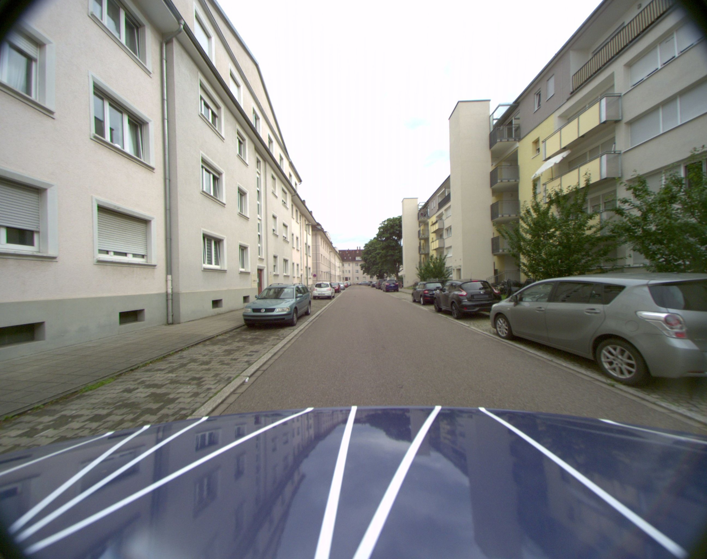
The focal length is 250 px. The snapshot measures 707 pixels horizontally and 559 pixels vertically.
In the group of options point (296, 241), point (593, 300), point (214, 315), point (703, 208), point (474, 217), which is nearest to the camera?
point (593, 300)

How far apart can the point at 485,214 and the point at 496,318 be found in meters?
16.8

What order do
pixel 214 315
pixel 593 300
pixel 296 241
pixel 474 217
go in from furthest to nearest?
pixel 296 241 > pixel 474 217 > pixel 214 315 > pixel 593 300

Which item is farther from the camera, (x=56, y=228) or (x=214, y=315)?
(x=214, y=315)

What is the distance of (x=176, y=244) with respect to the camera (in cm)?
852

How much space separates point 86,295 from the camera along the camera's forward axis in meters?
6.00

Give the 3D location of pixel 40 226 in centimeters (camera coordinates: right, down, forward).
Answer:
(-659, -117, 520)

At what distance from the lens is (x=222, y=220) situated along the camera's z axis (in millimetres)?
11459

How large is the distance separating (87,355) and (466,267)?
21647mm

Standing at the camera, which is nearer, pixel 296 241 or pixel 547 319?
pixel 547 319

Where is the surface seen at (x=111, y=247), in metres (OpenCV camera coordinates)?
(-6.66, -0.95, 6.79)

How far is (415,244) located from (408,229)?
289cm

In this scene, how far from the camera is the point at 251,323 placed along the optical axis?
24.5ft

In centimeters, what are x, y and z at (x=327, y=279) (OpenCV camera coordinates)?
(-569, -53, 5194)

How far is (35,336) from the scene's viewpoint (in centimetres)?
507

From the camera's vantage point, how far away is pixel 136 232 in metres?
7.59

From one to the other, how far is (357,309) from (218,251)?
7640mm

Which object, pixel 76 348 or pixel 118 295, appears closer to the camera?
pixel 76 348

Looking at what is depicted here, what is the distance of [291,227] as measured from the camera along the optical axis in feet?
77.7

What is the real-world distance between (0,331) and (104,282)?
213 centimetres

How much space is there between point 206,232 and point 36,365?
21.5ft

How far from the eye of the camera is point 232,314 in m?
11.9

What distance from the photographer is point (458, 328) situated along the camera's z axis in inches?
333
